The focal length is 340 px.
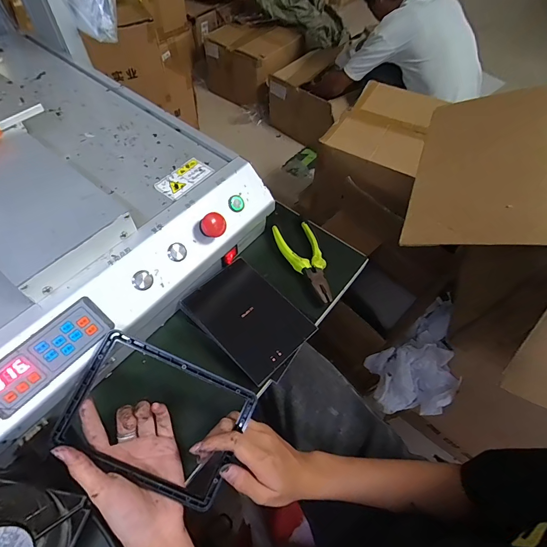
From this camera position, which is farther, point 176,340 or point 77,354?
point 176,340

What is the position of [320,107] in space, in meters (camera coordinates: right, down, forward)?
(0.215, -0.768, 1.550)

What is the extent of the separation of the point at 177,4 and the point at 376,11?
1061 mm

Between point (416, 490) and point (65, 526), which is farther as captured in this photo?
point (416, 490)

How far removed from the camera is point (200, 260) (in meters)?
0.40

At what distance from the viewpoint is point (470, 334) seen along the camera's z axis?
0.55 metres

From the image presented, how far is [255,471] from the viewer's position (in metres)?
0.33

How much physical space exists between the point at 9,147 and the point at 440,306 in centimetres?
74.9

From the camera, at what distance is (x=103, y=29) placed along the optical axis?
0.52 metres

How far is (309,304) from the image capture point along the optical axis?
46.6cm

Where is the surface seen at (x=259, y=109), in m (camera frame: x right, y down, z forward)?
(-0.080, -0.942, 1.922)

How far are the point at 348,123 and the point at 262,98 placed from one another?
1.10 meters

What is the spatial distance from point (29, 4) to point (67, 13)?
0.09 m

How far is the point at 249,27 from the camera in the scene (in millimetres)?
1871

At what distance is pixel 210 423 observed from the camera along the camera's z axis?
0.38 m

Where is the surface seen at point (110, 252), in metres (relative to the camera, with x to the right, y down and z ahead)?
(-0.171, -0.023, 0.353)

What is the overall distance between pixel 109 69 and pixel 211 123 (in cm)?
79.3

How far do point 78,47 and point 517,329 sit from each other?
0.81 meters

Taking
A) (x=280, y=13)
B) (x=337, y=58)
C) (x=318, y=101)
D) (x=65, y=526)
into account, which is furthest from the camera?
(x=280, y=13)

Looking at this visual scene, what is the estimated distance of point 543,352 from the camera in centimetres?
38.2

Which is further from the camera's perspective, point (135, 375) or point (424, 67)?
point (424, 67)

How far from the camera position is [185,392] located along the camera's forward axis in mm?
398

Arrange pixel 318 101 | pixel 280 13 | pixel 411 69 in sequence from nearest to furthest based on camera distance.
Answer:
1. pixel 411 69
2. pixel 318 101
3. pixel 280 13
